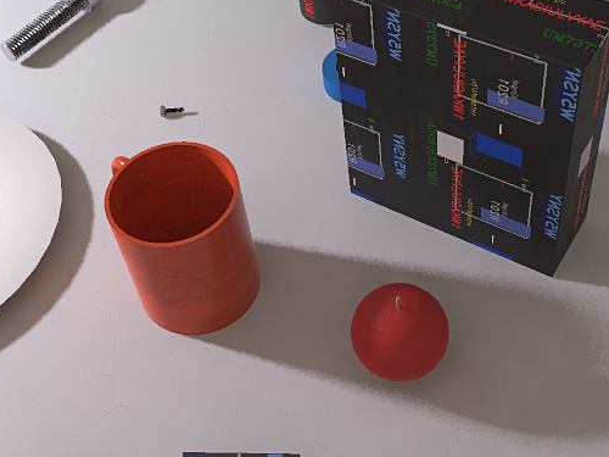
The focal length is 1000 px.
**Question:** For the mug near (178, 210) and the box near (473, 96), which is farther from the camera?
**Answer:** The mug.

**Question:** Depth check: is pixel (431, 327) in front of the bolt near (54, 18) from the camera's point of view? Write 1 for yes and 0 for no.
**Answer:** 1

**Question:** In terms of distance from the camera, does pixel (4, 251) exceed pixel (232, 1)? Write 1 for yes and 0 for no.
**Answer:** 0

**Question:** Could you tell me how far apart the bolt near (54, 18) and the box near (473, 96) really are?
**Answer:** Roughly 457 millimeters.

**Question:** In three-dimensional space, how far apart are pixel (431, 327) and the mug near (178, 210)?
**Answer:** Roughly 212 millimeters.

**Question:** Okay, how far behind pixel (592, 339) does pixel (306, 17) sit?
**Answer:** Roughly 219 millimeters.

